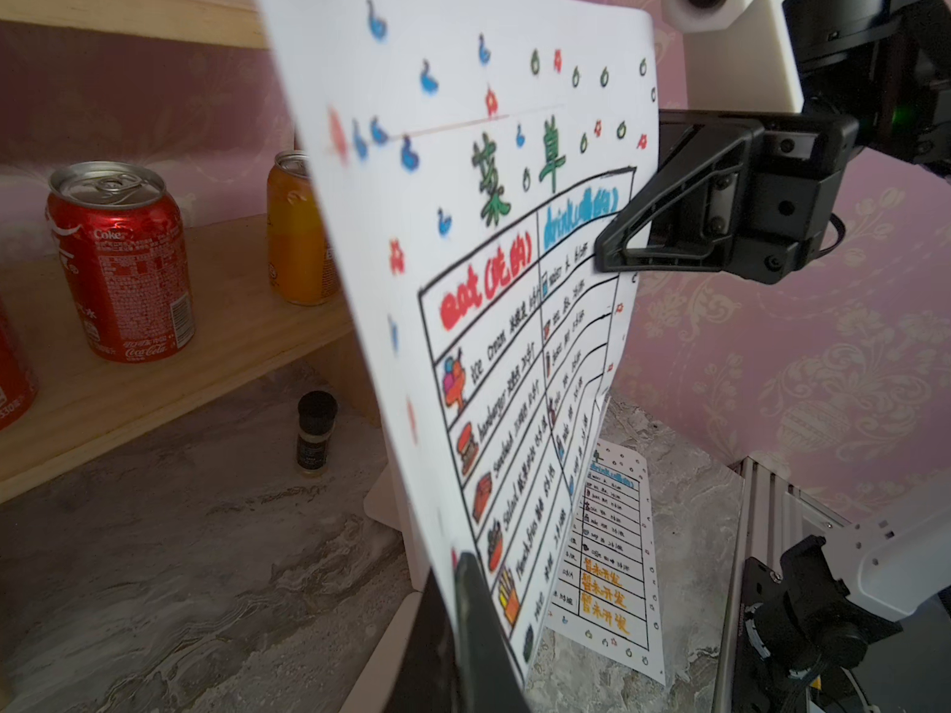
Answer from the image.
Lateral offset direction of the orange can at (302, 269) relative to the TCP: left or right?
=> Left.
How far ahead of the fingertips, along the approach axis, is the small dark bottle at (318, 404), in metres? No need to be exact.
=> 0.31 metres.
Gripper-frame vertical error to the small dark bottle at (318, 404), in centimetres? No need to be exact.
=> Down 17 centimetres.
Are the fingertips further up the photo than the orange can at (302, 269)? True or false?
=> False.
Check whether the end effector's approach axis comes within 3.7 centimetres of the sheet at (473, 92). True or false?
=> False.
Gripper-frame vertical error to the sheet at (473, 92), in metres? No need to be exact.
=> Up 0.09 metres.
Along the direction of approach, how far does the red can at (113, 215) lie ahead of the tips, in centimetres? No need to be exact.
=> 17 centimetres.
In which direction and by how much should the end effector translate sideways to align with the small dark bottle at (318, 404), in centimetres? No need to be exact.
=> Left 15 centimetres.
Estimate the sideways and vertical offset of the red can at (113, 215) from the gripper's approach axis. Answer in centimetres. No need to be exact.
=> Left 19 centimetres, up 4 centimetres.
